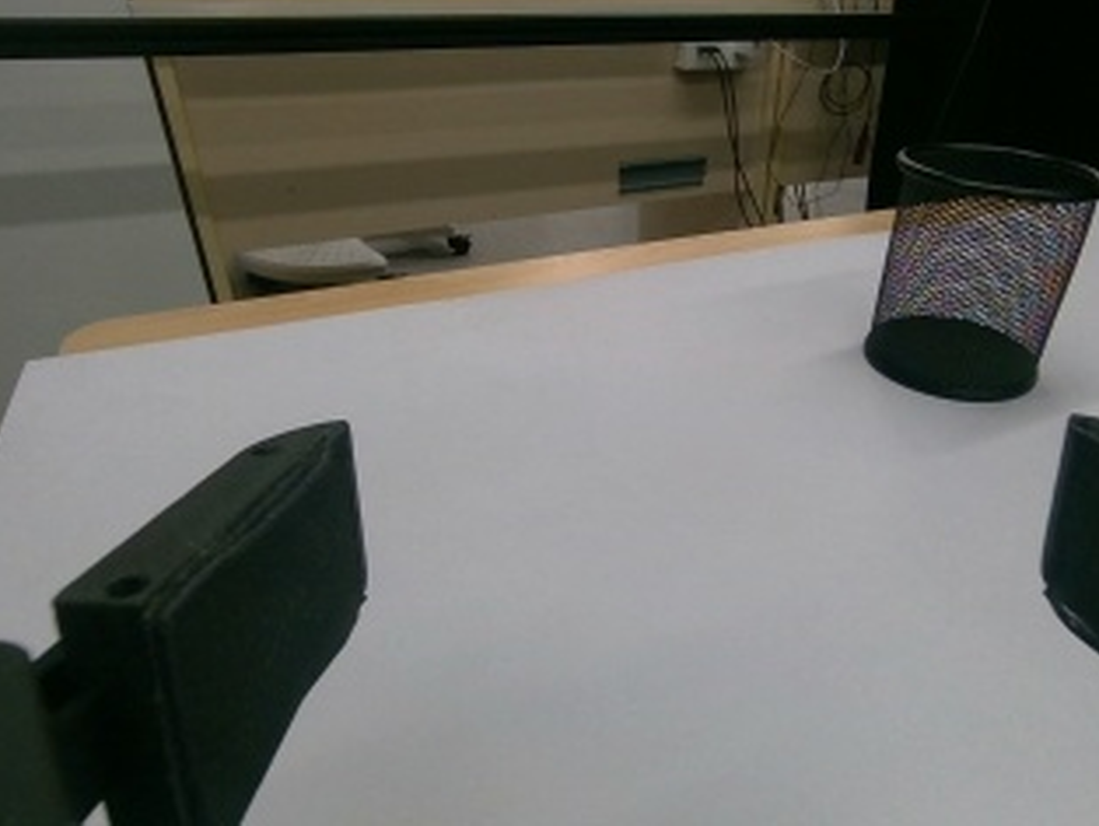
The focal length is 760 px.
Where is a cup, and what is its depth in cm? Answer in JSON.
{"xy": [995, 204], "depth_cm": 30.4}
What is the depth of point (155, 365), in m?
0.36
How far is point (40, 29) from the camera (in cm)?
83.0
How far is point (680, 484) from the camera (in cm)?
28.9
